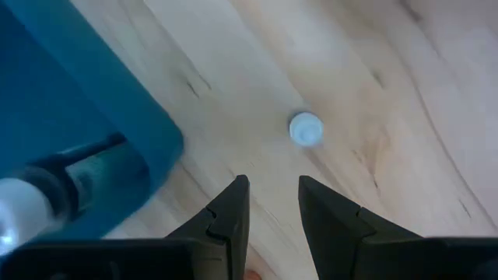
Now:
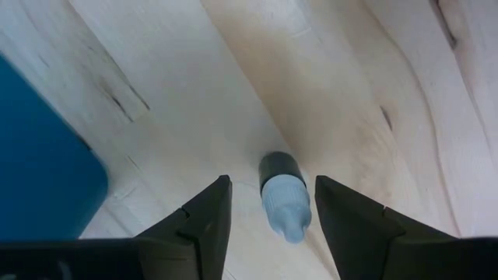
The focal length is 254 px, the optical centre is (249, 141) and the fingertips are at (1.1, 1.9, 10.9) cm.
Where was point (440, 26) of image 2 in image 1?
[405, 11]
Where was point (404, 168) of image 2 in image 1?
[398, 117]
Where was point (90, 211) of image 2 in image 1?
[170, 163]
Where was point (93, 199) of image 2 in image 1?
[172, 155]
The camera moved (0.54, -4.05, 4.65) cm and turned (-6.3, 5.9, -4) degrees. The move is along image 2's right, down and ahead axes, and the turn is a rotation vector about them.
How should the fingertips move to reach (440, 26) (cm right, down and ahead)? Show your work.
In image 1: (405, 11)
Lens distortion: small
With the camera's turn undone = (405, 11) rotated by (6.3, -5.9, 4) degrees = (389, -7)
Disparity in x = 389 − 440 = -51 px
Pixels from centre = 389 − 249 = 140 px
Depth = (focal length × move right − pixels from centre × move ahead) ÷ disparity = (254 × 0.54 − 140 × 4.65) ÷ (-51) = (137.16 − 651) ÷ (-51) = -513.84 ÷ (-51) = 10.1 cm
Right of the camera = (x − centre x) × depth ÷ focal length = (440 − 249) × 10.1 ÷ 254 = 7.6 cm
Down from the camera = (y − centre y) × depth ÷ focal length = (26 − 141) × 10.1 ÷ 254 = -4.6 cm
From the fingertips = (right, down, depth) − fingertips = (7.6, -4.6, 10.1) − (1.1, 1.9, 10.9) = (6.5, -6.5, -0.8) cm
Would the fingertips close on that exact spot? no
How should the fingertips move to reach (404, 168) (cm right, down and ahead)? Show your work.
In image 1: (398, 117)
Lens distortion: small
With the camera's turn undone = (398, 117) rotated by (6.3, -5.9, 4) degrees = (369, 100)
Disparity in y = 100 − 168 = -68 px
Pixels from centre = 100 − 141 = -41 px
Depth = (focal length × move down − pixels from centre × move ahead) ÷ disparity = (254 × (-4.05) − (-41) × 4.65) ÷ (-68) = (-1028.7 − (-190.65)) ÷ (-68) = -838.05 ÷ (-68) = 12.3 cm
Right of the camera = (x − centre x) × depth ÷ focal length = (404 − 249) × 12.3 ÷ 254 = 7.5 cm
Down from the camera = (y − centre y) × depth ÷ focal length = (168 − 141) × 12.3 ÷ 254 = 1.3 cm
From the fingertips = (right, down, depth) − fingertips = (7.5, 1.3, 12.3) − (1.1, 1.9, 10.9) = (6.4, -0.6, 1.4) cm
Would the fingertips close on that exact spot? no
